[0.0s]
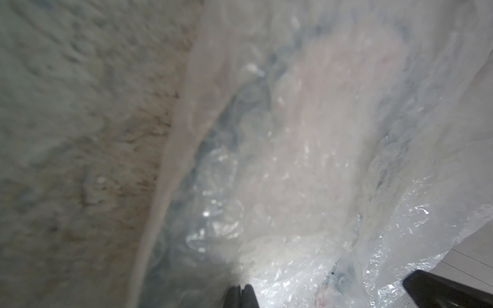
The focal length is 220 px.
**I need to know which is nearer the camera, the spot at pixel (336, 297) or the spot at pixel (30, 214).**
I'd say the spot at pixel (30, 214).

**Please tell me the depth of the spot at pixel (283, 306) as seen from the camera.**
It's about 0.122 metres away.

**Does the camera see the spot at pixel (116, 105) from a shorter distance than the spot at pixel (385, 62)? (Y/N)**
Y

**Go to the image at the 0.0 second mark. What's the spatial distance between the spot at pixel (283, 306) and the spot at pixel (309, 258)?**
Somewhere around 0.030 metres.

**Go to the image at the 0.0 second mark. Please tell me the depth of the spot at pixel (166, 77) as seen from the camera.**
Depth: 0.052 metres.

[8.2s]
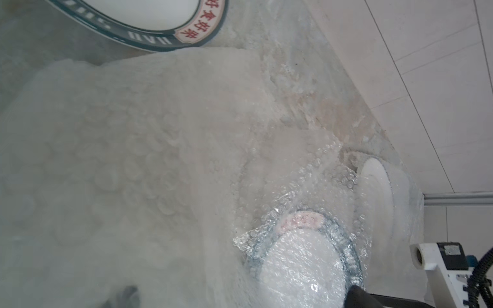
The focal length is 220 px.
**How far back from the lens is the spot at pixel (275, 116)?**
Depth: 0.291 metres.

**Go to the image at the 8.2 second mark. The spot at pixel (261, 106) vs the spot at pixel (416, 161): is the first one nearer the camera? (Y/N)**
Y

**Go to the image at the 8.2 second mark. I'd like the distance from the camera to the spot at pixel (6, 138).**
About 0.133 metres from the camera.

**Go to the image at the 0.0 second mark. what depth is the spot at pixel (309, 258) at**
I'd estimate 0.124 metres.

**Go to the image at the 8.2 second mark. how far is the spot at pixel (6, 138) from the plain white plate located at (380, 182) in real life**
About 0.563 metres apart.

